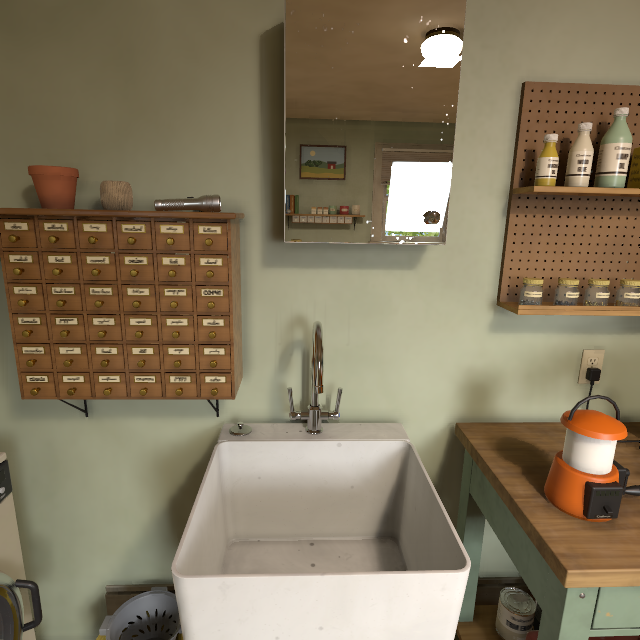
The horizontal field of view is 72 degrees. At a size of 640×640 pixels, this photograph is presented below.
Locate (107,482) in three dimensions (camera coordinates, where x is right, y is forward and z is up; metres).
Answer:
(-0.685, 1.414, -0.524)

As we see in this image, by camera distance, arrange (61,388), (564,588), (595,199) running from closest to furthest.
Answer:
(564,588), (61,388), (595,199)

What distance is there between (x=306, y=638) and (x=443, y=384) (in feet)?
2.632

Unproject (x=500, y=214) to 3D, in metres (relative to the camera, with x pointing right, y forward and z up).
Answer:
(0.524, 1.272, 0.306)

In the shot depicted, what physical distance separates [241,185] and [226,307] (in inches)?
14.02

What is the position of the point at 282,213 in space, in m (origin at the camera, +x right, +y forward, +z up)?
(-0.106, 1.243, 0.302)

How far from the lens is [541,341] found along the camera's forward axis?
1370 millimetres

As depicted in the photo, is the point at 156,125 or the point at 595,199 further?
the point at 595,199

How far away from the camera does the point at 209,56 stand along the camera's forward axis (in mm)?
1142

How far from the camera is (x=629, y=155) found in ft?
3.740

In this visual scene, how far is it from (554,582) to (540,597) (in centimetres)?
8.5

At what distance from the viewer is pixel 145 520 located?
57.19 inches

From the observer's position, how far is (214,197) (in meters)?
1.129

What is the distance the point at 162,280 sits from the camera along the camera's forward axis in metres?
1.101

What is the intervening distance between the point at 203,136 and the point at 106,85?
273 mm

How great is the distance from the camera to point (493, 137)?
1222 mm

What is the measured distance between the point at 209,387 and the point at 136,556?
2.510ft

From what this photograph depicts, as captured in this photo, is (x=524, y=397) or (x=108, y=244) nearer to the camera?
(x=108, y=244)

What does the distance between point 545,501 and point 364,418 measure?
554 mm

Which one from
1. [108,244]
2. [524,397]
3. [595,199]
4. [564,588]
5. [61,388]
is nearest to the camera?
[564,588]

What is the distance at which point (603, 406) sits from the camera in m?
1.433

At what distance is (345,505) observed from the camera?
129.8cm

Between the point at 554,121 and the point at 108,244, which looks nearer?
the point at 108,244
